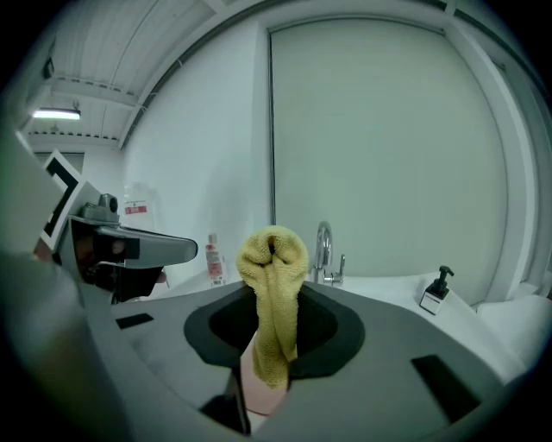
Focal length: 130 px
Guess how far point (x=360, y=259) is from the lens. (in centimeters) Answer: Point (x=360, y=259) sits about 50.7 centimeters away.
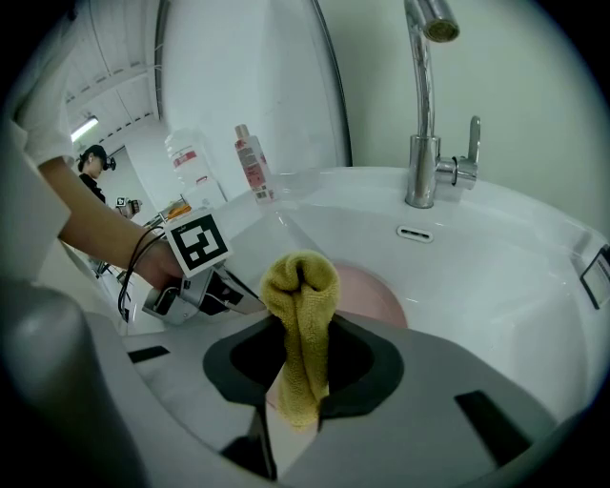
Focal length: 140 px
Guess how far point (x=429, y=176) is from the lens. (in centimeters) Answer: Point (x=429, y=176) sits about 15.7 centimeters away.
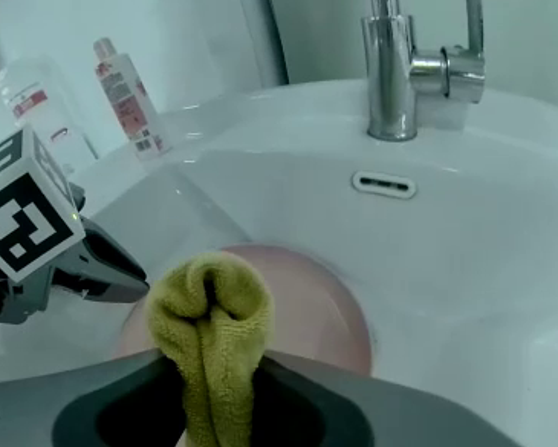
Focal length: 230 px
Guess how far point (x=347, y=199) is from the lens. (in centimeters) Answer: Point (x=347, y=199) sits about 22.5 centimeters away.
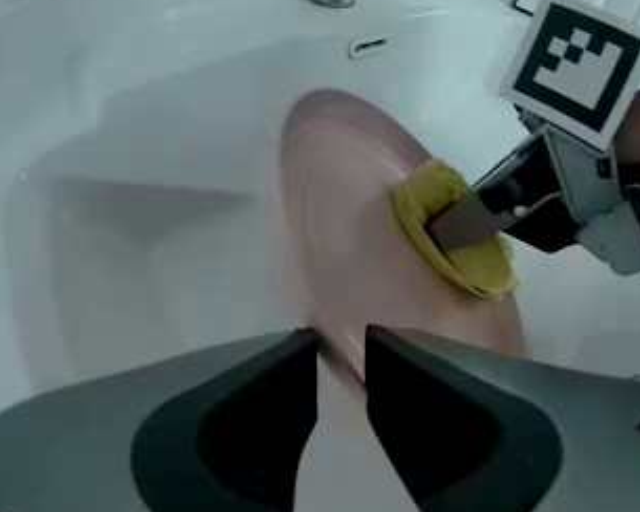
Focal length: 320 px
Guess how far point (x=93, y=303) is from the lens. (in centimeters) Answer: Point (x=93, y=303) sits about 18.8 centimeters away.
